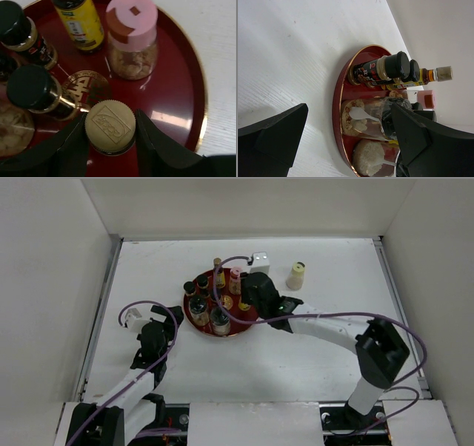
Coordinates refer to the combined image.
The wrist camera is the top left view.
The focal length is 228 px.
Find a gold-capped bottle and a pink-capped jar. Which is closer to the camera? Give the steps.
Gold-capped bottle: pixel (110, 125), depth ≈ 11.9 cm
Pink-capped jar: pixel (131, 33), depth ≈ 19.9 cm
Comparison: 11.9 < 19.9
Answer: gold-capped bottle
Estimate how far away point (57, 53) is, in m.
0.32
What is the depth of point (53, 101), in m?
0.21
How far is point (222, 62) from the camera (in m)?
0.30
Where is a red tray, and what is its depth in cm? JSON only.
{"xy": [176, 91], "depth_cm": 29.1}
